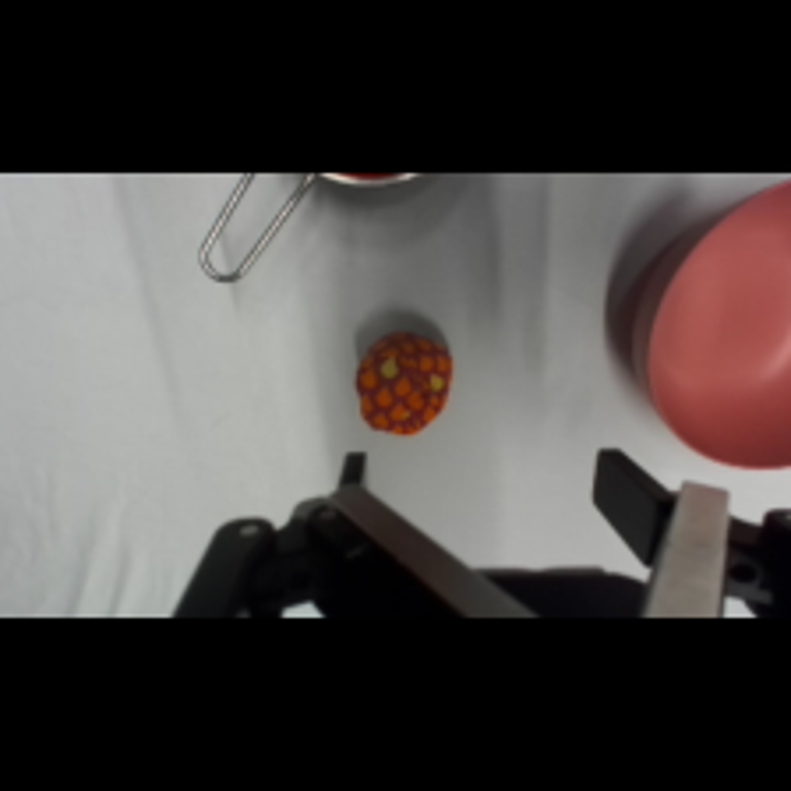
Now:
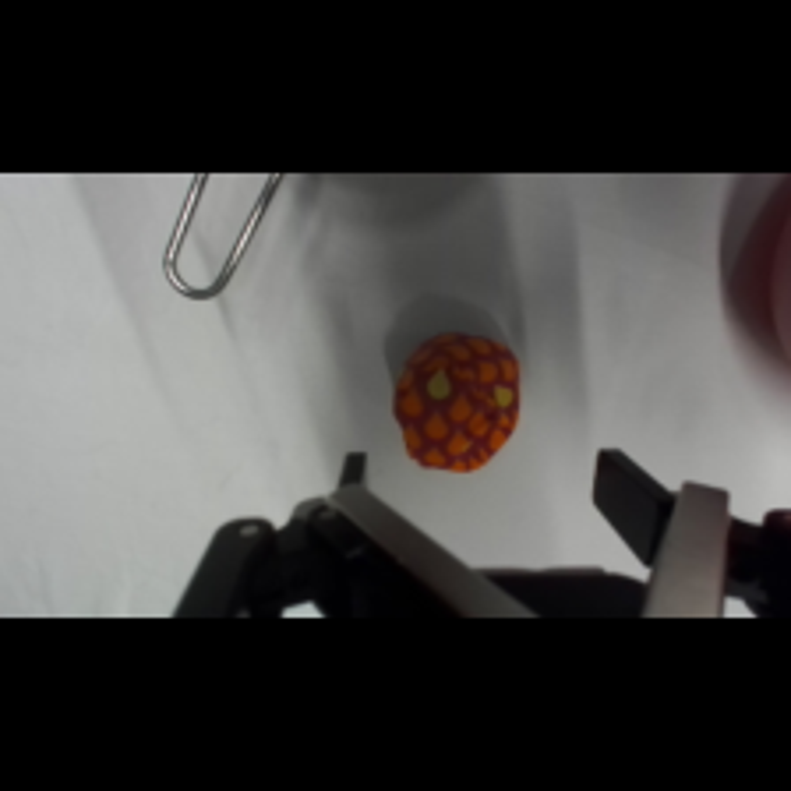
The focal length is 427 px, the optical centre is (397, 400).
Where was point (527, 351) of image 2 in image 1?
[460, 352]
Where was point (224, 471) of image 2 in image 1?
[217, 417]
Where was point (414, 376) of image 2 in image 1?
[373, 359]
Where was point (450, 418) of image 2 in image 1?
[395, 392]
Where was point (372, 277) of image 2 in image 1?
[351, 282]
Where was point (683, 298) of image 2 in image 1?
[572, 328]
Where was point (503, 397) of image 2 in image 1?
[435, 383]
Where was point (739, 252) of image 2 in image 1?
[613, 301]
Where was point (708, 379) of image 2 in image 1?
[585, 389]
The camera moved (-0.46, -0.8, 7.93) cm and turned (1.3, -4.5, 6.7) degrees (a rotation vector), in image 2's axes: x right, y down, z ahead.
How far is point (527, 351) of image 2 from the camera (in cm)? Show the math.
In image 1: (460, 352)
Lens distortion: small
Corrected for the turn = (460, 352) rotated by (-1.3, 4.5, -6.7) degrees = (489, 352)
Parallax in x = 489 - 527 = -38 px
Pixels from centre = 489 - 397 = 92 px
Depth = (focal length * move right - pixels from centre * move ahead) / parallax = (427 * (-0.46) - 92 * 7.93) / (-38) = (-196.42 - 729.56) / (-38) = -925.98 / (-38) = 24.4 cm
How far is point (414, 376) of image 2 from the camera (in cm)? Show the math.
In image 1: (373, 359)
Lens distortion: small
Corrected for the turn = (373, 359) rotated by (-1.3, 4.5, -6.7) degrees = (402, 370)
Parallax in x = 402 - 414 = -12 px
Pixels from centre = 402 - 397 = 5 px
Depth = (focal length * move right - pixels from centre * move ahead) / parallax = (427 * (-0.46) - 5 * 7.93) / (-12) = (-196.42 - 39.65) / (-12) = -236.07 / (-12) = 19.7 cm
